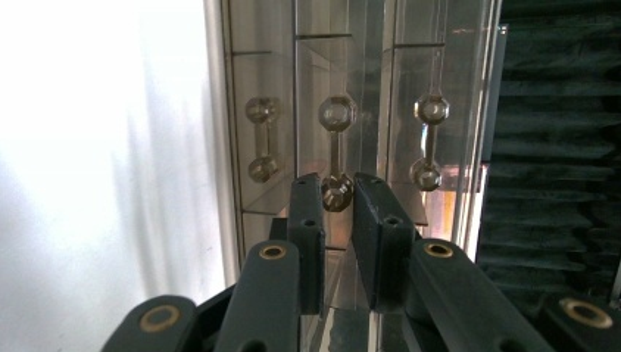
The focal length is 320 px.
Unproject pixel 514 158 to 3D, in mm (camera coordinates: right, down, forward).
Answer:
(977, -85, 1527)

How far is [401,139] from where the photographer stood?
10.9 cm

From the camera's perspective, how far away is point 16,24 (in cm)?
6.3

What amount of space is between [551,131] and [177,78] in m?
1.770

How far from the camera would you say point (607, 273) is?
1.529m

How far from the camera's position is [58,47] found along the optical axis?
71 millimetres

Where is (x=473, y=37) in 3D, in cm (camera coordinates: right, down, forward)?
(5.4, -4.6, 10.6)

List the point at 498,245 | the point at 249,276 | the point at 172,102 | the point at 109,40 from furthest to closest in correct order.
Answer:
the point at 498,245, the point at 172,102, the point at 109,40, the point at 249,276

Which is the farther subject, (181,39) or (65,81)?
(181,39)

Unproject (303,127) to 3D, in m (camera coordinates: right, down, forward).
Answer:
(-0.002, -0.018, 0.120)

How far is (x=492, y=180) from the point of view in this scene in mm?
1581

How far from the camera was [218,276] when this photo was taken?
0.146 metres

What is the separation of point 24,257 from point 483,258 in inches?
76.26

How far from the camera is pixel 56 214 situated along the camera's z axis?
73 mm

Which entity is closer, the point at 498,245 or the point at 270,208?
the point at 270,208

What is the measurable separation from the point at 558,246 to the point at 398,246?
1.947 meters

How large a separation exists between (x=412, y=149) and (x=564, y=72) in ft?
5.630

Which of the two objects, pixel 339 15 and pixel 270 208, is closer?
pixel 339 15

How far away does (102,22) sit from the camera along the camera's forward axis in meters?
0.081

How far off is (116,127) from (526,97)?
173.9 cm

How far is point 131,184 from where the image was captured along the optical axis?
9.4 cm

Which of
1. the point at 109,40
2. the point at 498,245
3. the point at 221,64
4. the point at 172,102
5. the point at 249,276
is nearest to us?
the point at 249,276

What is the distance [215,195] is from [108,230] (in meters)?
0.055
